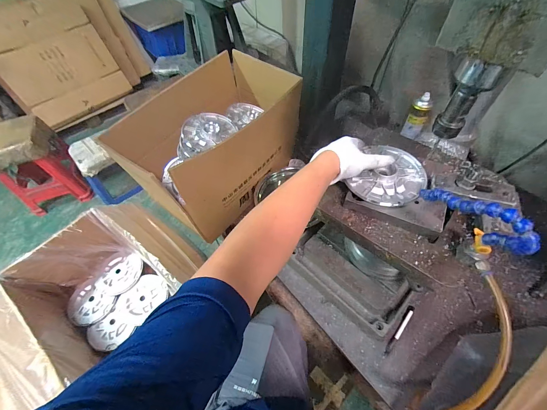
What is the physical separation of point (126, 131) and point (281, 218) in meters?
0.55

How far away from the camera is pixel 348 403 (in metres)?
1.06

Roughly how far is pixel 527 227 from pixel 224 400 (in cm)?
55.0

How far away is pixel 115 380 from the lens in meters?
0.19

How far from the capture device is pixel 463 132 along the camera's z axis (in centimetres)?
53.9

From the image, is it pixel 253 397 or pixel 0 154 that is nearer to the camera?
pixel 253 397

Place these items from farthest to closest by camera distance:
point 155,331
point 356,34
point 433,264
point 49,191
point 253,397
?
point 49,191, point 356,34, point 253,397, point 433,264, point 155,331

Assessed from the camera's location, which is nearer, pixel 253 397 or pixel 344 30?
pixel 253 397

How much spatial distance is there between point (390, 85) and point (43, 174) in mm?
1944

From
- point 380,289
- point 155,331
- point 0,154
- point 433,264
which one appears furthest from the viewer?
point 0,154

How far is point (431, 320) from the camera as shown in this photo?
62.8 cm

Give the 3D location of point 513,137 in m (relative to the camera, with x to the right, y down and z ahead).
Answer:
(0.833, -0.235, 0.903)

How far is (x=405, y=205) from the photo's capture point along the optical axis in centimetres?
42.6

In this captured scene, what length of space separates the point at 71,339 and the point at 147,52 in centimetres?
231.0

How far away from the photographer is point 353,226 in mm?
437

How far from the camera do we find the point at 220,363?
25.1cm

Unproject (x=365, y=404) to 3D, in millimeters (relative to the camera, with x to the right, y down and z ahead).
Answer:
(357, 776, 1013)

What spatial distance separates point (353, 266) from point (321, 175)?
34.9 centimetres

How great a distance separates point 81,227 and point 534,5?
0.91 meters

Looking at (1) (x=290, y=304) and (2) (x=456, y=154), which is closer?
(2) (x=456, y=154)

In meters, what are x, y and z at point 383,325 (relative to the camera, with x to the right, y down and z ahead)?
(0.248, 0.272, 0.586)

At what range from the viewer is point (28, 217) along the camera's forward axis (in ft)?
5.67

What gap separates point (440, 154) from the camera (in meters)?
0.52
